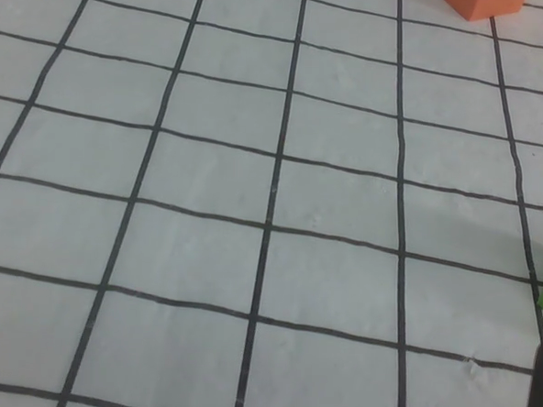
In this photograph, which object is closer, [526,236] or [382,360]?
[382,360]

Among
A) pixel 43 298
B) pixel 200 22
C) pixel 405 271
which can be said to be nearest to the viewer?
pixel 43 298

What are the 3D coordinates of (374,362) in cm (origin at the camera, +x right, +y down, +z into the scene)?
(3.2, 4.9, 25.8)

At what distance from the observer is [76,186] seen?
288 millimetres

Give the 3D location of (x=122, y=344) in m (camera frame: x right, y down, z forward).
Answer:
(-0.044, 0.042, 0.246)

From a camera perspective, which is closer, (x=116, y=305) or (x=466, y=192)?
(x=116, y=305)

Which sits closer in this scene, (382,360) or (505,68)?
(382,360)

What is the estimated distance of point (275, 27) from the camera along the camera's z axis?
0.381m

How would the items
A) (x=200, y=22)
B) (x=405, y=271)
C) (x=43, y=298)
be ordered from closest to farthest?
(x=43, y=298), (x=405, y=271), (x=200, y=22)

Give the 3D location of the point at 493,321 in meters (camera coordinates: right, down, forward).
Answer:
(0.074, 0.040, 0.279)

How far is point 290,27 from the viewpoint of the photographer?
38.3 cm

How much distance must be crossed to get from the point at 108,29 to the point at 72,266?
13.3cm

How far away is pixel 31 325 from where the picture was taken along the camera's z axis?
0.245 metres

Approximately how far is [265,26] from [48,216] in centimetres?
15.4

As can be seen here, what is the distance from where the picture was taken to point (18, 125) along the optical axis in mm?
305

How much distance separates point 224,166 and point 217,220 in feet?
0.093

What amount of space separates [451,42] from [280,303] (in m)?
0.191

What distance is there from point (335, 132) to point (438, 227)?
0.195ft

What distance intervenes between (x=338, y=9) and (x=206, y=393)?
22.7 cm

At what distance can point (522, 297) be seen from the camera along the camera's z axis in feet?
0.950

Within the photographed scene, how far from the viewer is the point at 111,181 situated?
29.3 cm

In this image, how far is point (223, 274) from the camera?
272mm

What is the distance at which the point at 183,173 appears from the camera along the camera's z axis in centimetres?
30.2
